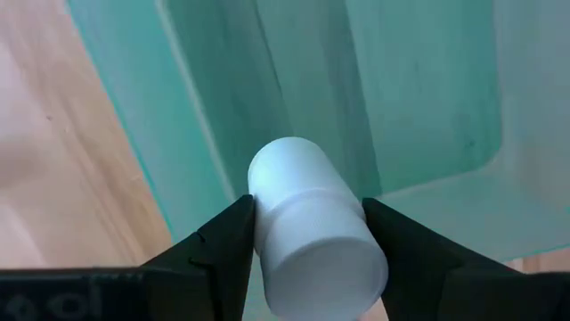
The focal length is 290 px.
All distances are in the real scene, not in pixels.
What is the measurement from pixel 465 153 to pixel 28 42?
264 mm

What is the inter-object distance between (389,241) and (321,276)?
0.022m

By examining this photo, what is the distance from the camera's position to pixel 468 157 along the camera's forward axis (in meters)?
0.180

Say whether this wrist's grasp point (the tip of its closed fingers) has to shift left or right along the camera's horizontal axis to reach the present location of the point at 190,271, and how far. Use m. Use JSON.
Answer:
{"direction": "left", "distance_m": 0.029}

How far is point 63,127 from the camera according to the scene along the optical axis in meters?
0.172

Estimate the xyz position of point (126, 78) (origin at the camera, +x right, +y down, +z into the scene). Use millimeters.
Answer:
(-92, -49, 164)

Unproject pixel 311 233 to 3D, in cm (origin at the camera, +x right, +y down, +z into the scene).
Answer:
(0.7, 1.9, 7.8)

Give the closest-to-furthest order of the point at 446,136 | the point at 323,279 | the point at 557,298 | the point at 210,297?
the point at 557,298
the point at 210,297
the point at 323,279
the point at 446,136

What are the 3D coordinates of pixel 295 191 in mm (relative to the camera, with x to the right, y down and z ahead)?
(3, 9, 95)

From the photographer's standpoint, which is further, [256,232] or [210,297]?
[256,232]

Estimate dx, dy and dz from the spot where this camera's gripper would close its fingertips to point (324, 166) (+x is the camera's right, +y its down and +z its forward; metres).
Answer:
(0.005, -0.018, 0.005)

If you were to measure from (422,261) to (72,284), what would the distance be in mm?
68

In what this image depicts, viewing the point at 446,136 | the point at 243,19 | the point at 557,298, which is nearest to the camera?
the point at 557,298

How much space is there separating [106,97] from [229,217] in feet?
0.436

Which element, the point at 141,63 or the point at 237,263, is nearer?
the point at 237,263

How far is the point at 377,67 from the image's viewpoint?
164 millimetres

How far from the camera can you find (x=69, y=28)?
0.514 feet

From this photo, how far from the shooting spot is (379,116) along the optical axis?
0.172 meters

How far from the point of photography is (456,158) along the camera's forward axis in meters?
0.180

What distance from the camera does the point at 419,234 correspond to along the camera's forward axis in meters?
0.076

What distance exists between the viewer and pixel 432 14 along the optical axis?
15.6 cm

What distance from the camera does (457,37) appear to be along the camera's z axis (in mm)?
160

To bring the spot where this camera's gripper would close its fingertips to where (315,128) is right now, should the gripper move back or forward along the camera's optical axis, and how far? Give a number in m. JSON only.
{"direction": "forward", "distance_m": 0.064}

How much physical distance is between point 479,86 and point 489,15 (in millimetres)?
38

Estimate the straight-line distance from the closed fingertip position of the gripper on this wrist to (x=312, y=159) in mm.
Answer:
22

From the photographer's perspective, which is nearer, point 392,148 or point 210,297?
point 210,297

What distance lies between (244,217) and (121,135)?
12.9 cm
